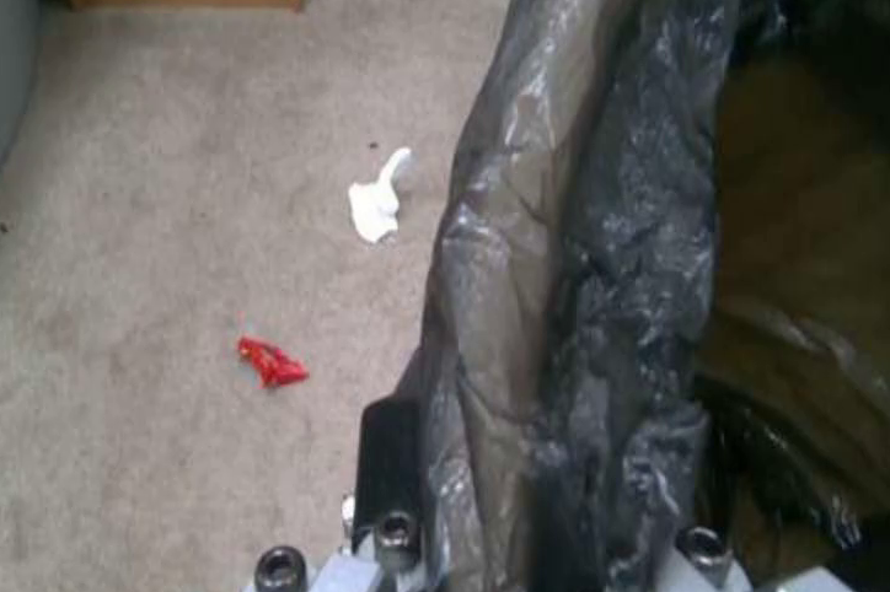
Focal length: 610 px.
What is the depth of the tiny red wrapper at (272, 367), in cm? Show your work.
Actual size ≈ 7.9 cm
Endpoints: (237, 343), (294, 382)
Size in the image = √((294 − 237)² + (382 − 343)²) = 69 px
Depth = focal length × actual size ÷ size in the image = 610 × 7.9 ÷ 69 = 69.8 cm
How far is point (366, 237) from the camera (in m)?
0.80
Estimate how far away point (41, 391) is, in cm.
67.0
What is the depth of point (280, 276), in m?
0.77
